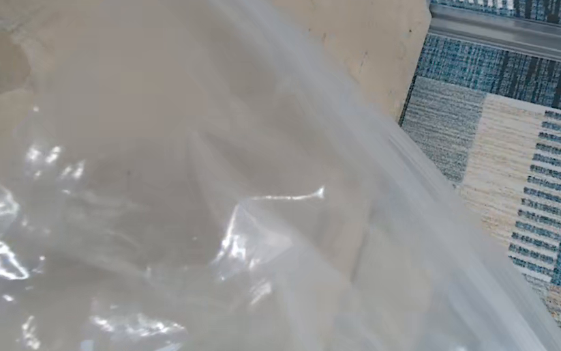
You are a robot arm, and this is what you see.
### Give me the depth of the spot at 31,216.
Roughly 0.231 metres from the viewpoint.

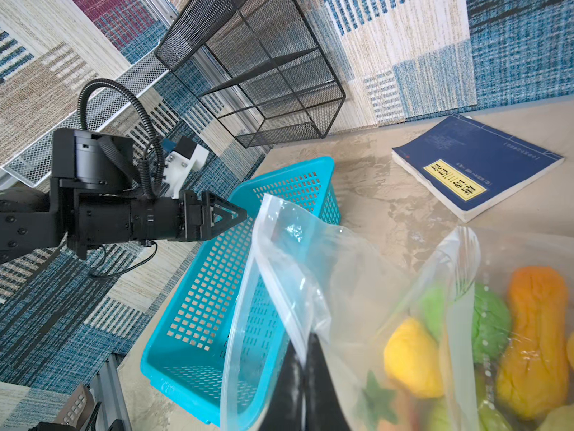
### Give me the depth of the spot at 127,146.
Roughly 0.299 metres from the viewpoint.

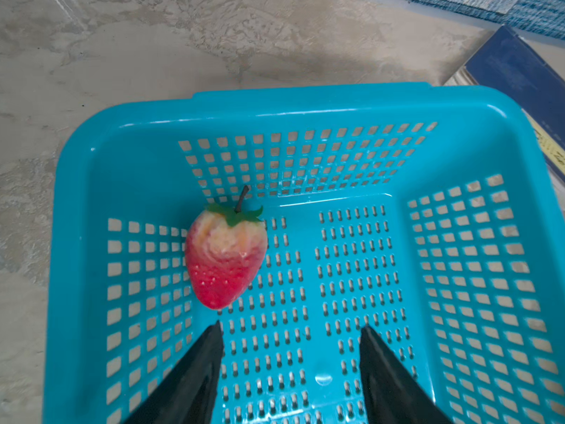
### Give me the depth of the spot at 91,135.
Roughly 0.114 metres from the viewpoint.

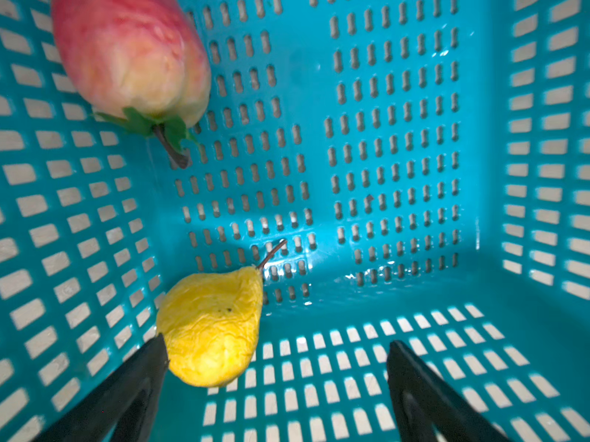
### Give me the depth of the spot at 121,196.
Roughly 0.120 metres from the viewpoint.

